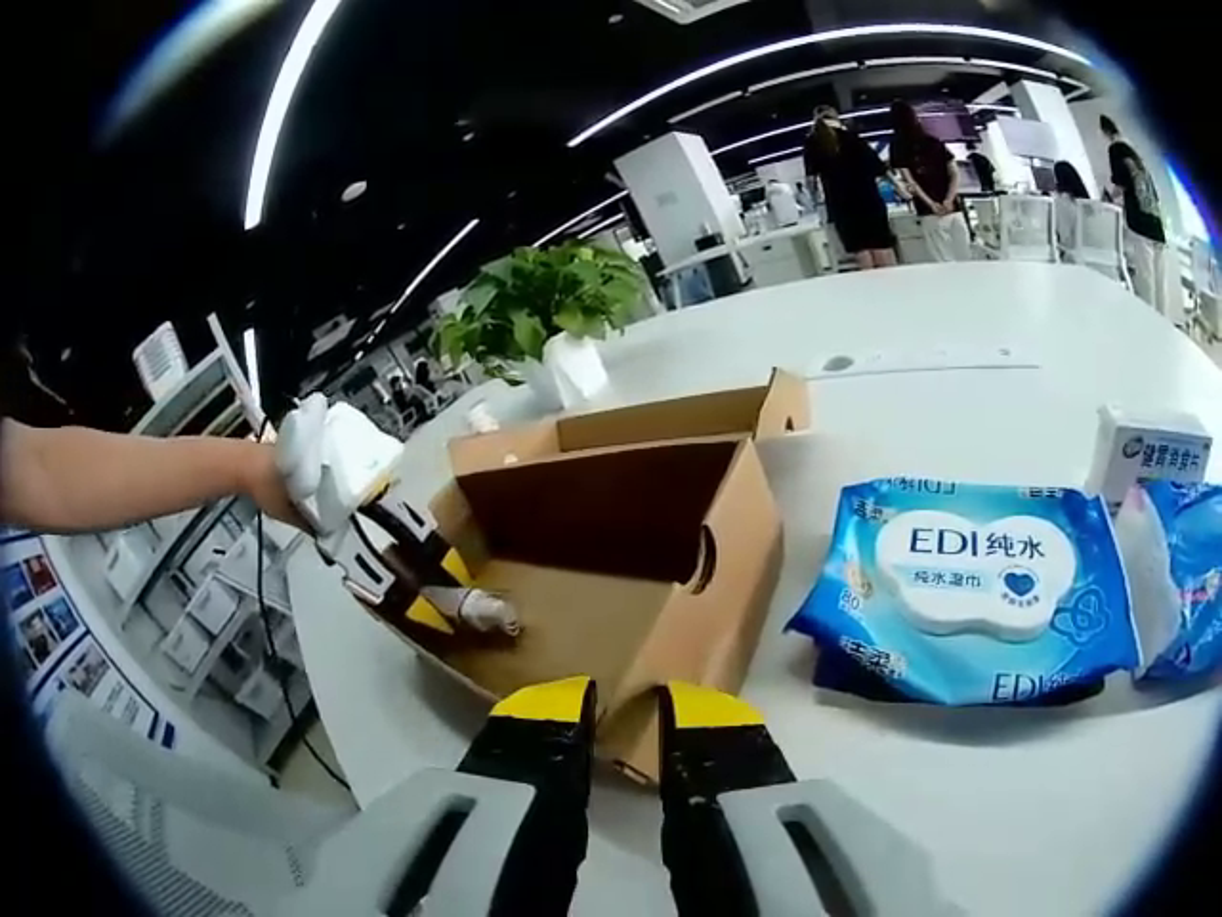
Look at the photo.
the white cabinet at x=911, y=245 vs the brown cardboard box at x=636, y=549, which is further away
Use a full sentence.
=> Checking the white cabinet at x=911, y=245 against the brown cardboard box at x=636, y=549, the farther from the camera turns out to be the white cabinet.
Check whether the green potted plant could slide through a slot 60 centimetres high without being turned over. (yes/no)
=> Yes.
